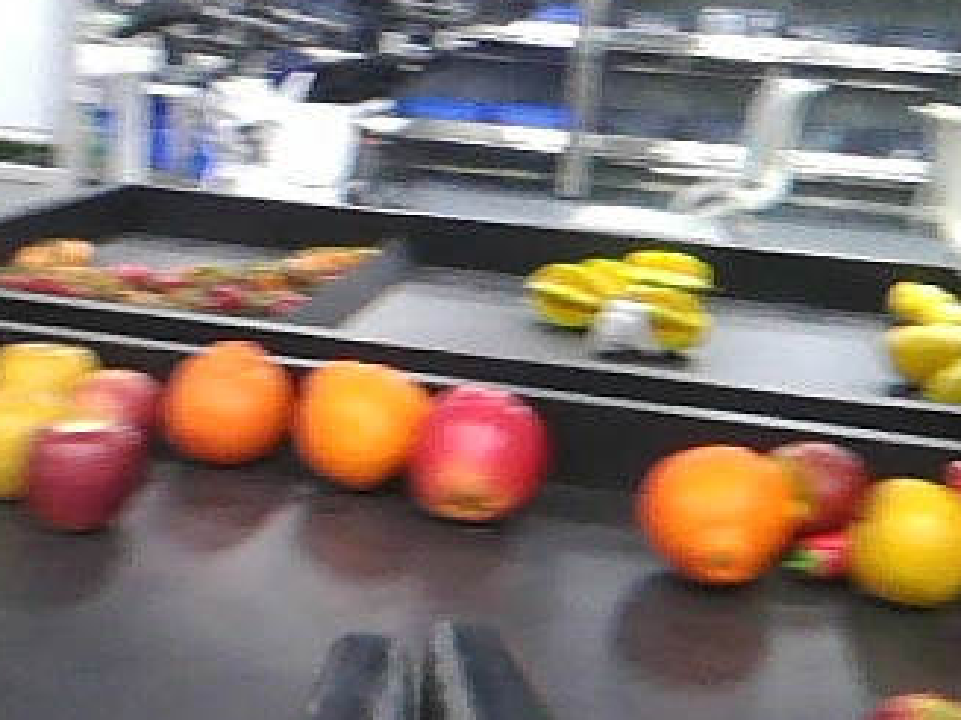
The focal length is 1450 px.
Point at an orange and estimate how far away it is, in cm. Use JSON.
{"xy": [357, 409], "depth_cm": 105.5}
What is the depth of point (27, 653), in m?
0.784
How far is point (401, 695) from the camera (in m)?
0.104
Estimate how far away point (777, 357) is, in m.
1.574
